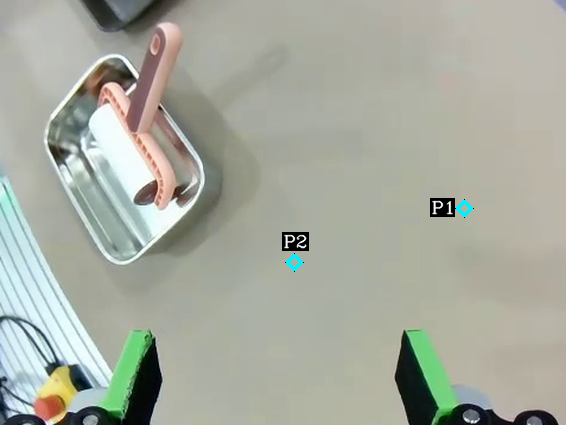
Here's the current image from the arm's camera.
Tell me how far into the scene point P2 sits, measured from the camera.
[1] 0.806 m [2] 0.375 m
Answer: 2
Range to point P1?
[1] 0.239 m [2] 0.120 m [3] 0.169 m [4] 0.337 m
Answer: 4
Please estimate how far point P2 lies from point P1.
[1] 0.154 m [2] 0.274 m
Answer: 1
